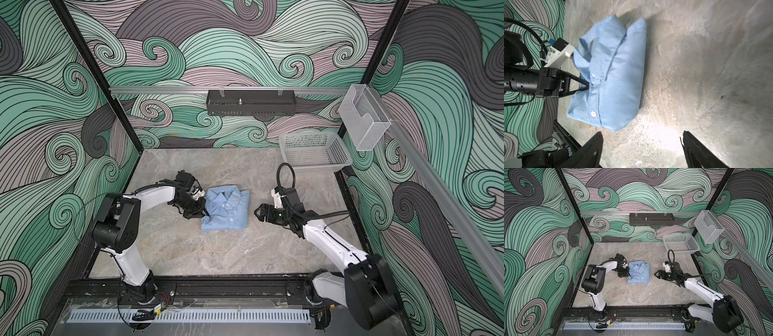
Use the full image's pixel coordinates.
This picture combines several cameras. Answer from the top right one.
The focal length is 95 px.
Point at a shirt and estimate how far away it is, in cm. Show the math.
Position in the image: (614, 72)
Edges: (601, 127), (613, 14)
Span in the image = √((613 − 601)² + (127 − 14)²) = 114 px
Real span ≈ 21.5 cm
Depth = focal length × real span / span in the image = 95 × 21.5 / 114 = 17.9 cm
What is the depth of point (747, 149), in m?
0.119
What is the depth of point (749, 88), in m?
0.120
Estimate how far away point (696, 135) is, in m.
0.151
